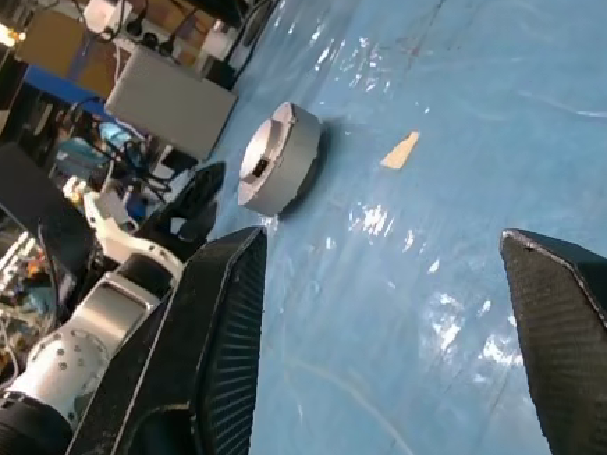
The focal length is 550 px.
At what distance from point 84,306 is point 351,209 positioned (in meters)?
0.25

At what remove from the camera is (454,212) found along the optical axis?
252mm

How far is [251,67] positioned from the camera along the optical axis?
905mm

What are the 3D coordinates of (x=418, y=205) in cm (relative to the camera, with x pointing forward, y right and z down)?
(28.2, 6.0, -1.1)

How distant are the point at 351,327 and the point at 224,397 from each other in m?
0.22

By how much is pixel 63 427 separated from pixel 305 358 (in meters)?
0.20

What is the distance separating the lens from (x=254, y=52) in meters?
0.95

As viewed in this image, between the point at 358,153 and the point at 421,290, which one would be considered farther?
the point at 358,153

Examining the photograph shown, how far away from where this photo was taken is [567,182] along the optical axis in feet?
0.64

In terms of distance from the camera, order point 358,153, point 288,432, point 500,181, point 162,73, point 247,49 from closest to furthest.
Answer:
point 500,181 < point 288,432 < point 358,153 < point 162,73 < point 247,49

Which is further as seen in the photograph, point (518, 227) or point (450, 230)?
point (450, 230)

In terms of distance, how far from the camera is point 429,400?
0.21 m

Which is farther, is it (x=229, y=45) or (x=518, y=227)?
(x=229, y=45)

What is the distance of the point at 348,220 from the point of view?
13.68 inches

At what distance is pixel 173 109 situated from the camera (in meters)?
0.85

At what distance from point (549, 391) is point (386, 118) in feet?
0.97

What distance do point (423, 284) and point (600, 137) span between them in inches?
3.83

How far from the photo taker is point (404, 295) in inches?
10.19

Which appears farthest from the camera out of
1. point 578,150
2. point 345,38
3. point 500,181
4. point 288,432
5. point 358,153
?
point 345,38

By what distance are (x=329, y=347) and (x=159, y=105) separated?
0.64 meters

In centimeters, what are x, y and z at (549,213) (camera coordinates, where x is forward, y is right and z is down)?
(19.8, 9.0, -0.5)

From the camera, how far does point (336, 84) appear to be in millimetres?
486

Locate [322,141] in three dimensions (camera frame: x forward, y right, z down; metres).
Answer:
(0.455, 0.016, -0.071)
